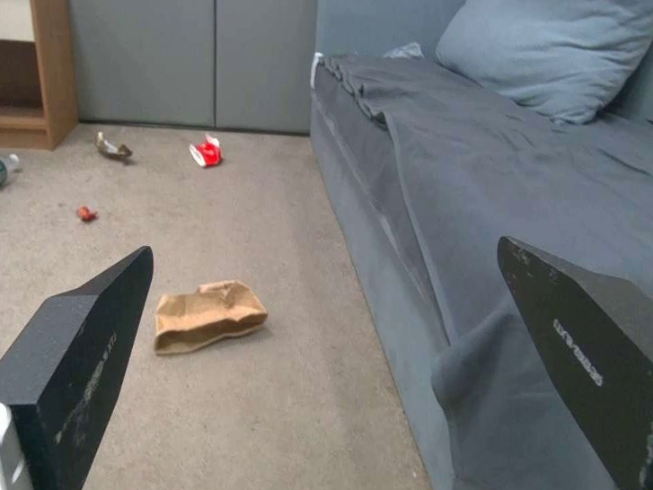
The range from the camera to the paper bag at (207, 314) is 82.5 cm.
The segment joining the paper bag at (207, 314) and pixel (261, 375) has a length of 14.1 cm.
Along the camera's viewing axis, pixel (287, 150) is 164.4 cm out.
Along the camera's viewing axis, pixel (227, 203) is 126.2 cm out.
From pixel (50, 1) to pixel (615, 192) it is 157.5 cm.
